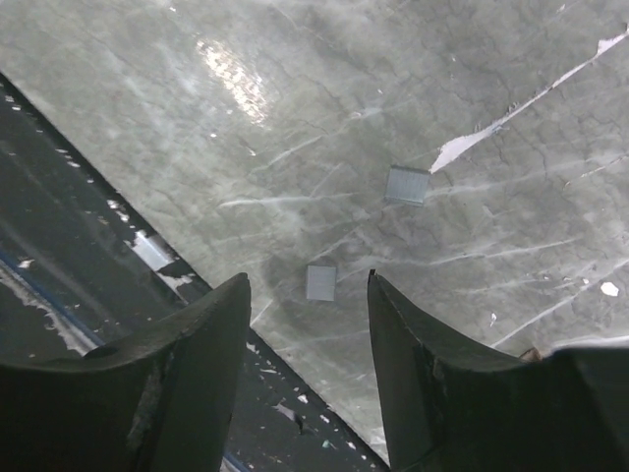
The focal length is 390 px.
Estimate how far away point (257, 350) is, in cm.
18.1
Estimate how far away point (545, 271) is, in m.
0.155
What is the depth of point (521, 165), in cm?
14.0
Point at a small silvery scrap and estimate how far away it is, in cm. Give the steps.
Location: (407, 184)
Opposite edges: (388, 182), (426, 189)
Size in the image = √((426 − 388)² + (189 − 182)²) = 39 px
Physical size ≈ 1.5 cm
Depth = focal length × physical size ÷ size in the image = 390 × 1.5 ÷ 39 = 15.0 cm
